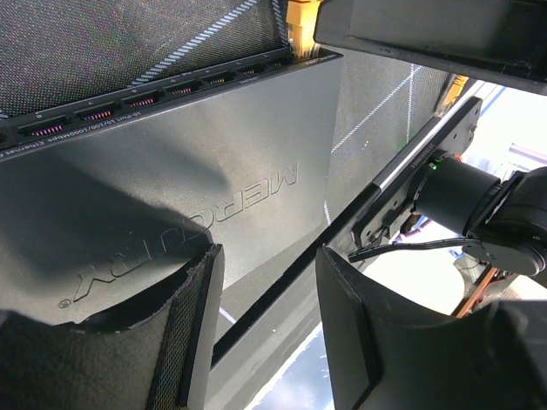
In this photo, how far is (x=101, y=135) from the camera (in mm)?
92

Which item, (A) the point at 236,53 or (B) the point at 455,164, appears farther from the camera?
(B) the point at 455,164

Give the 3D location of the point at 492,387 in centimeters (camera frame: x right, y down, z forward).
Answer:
(2.4, 2.0, 3.6)

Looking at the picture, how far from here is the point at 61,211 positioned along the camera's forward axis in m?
0.10

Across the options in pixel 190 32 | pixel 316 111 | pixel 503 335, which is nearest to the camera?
pixel 503 335

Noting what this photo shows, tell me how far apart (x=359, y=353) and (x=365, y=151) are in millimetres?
199

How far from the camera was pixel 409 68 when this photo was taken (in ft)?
0.79

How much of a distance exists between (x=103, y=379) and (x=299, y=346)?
328 millimetres

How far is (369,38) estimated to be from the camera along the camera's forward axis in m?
0.12

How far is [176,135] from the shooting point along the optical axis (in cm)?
10.8

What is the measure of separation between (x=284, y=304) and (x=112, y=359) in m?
0.24

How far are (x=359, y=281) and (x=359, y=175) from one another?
0.594 feet

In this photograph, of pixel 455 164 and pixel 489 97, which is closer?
pixel 455 164

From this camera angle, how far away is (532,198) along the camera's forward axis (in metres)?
0.26

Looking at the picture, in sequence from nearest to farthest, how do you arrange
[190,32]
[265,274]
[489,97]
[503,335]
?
[503,335], [190,32], [265,274], [489,97]

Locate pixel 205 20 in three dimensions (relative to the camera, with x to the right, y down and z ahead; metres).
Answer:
(-0.024, -0.066, 0.123)

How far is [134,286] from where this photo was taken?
0.13 meters

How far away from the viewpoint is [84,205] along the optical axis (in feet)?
0.32

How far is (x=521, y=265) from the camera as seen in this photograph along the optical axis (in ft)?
0.84

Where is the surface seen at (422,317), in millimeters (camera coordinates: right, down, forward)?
(30, 23, 68)

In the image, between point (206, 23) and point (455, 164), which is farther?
point (455, 164)

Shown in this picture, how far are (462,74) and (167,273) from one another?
127 mm

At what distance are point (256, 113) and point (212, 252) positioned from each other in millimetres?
54
